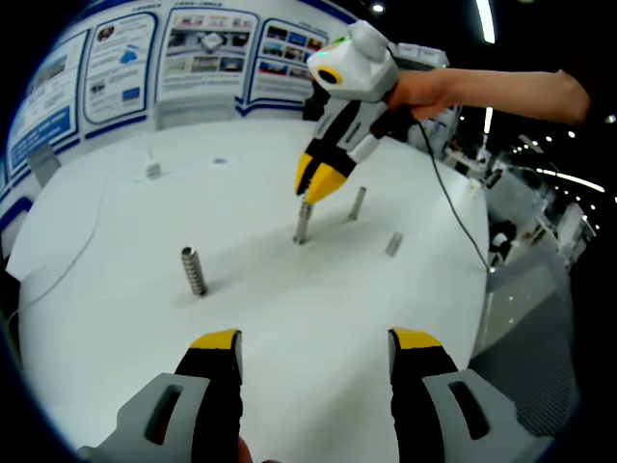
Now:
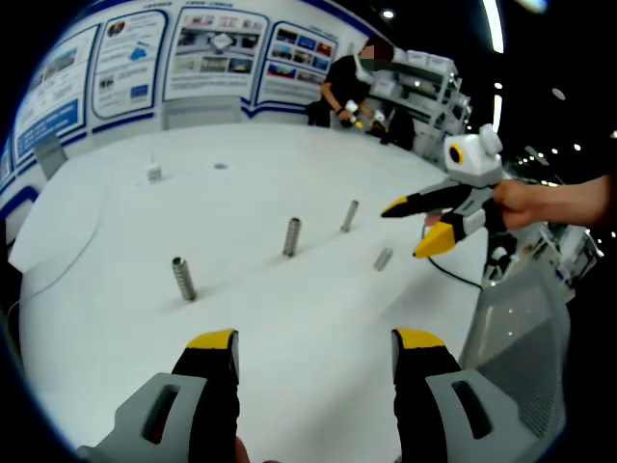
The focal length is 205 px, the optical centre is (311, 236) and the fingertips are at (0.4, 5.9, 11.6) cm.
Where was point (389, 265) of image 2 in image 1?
[400, 250]
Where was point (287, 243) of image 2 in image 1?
[298, 231]
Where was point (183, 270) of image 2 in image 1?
[193, 261]
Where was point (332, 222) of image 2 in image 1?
[339, 209]
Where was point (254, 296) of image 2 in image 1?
[266, 287]
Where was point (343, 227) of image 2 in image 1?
[351, 214]
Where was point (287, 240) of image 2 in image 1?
[298, 227]
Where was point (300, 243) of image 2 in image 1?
[309, 231]
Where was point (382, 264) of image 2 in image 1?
[393, 249]
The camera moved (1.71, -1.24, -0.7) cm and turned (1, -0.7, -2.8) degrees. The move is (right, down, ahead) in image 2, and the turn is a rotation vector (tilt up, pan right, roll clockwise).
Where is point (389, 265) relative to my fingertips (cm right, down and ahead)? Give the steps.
Same point in image 1: (400, 250)
Lens distortion: too large to triangulate
Depth: about 30.6 cm
Right of the camera: about 12.3 cm
Down from the camera: about 4.7 cm
Offset = (right, down, depth) - fingertips = (12.3, 4.7, 30.6) - (0.4, 5.9, 11.6) = (11.9, -1.2, 19.0) cm
Between the fingers? no
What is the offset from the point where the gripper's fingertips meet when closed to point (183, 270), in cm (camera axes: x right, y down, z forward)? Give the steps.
Same point in image 1: (193, 261)
Lens distortion: too large to triangulate
Depth: about 15.7 cm
Right of the camera: about -11.6 cm
Down from the camera: about 3.1 cm
Offset = (right, down, depth) - fingertips = (-11.6, 3.1, 15.7) - (0.4, 5.9, 11.6) = (-12.0, -2.8, 4.1) cm
Between the fingers? no
